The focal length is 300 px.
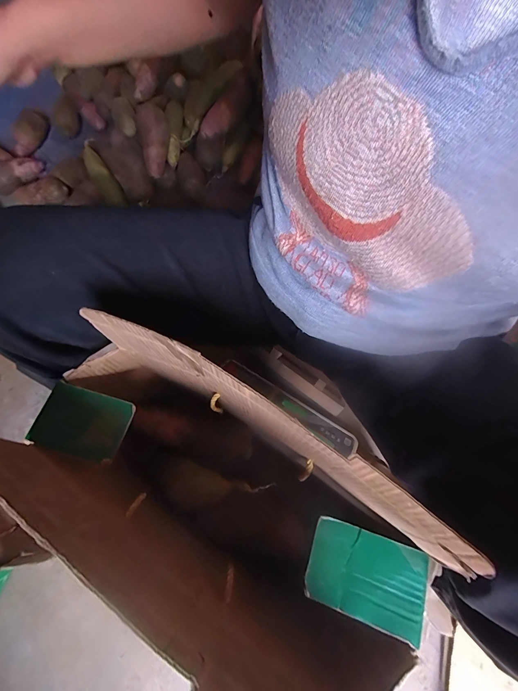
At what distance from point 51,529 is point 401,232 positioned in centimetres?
29.5

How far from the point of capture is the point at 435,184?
168 millimetres

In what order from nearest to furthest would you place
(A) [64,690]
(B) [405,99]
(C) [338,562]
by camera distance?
(B) [405,99]
(C) [338,562]
(A) [64,690]

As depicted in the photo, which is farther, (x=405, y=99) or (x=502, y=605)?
(x=502, y=605)

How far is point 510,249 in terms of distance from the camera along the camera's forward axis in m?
0.165

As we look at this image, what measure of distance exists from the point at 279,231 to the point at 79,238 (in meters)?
0.182

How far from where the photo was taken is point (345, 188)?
0.200 meters

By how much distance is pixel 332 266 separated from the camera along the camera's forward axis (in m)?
0.274

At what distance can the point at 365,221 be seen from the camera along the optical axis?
0.205m

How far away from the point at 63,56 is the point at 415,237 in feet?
1.358

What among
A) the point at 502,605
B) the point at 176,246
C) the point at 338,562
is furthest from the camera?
the point at 176,246

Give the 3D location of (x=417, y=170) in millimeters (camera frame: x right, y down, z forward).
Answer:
(90, -99, 170)

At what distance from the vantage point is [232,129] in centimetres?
83.5

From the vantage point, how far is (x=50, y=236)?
0.875ft

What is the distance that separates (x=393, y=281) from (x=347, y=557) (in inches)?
9.05

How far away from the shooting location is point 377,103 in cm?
16.5

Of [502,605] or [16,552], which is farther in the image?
[16,552]

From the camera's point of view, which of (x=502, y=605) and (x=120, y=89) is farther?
(x=120, y=89)

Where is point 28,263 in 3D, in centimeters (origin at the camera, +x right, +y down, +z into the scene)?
(-19.5, -7.0, 25.4)

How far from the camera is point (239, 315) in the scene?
0.383 m

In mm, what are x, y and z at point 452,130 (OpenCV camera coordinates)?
(100, -111, 155)

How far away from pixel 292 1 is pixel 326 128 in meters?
0.065

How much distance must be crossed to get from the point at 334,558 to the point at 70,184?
1084 millimetres
